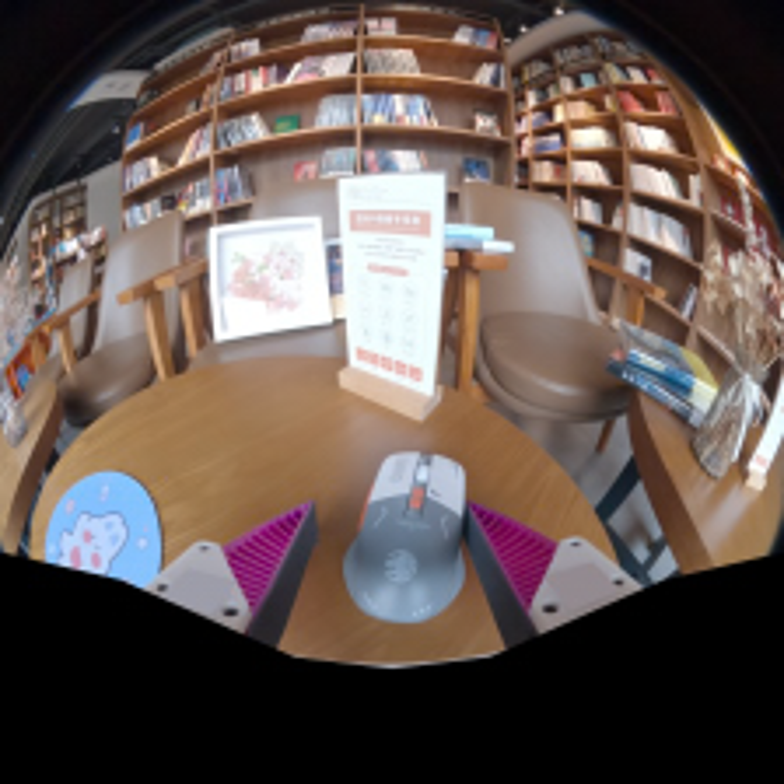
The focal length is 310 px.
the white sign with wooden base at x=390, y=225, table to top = 20.7 centimetres
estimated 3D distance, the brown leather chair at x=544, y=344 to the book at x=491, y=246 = 27.3 centimetres
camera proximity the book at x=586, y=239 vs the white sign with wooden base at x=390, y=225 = The white sign with wooden base
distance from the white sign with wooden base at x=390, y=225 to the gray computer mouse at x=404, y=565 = 23.5 centimetres
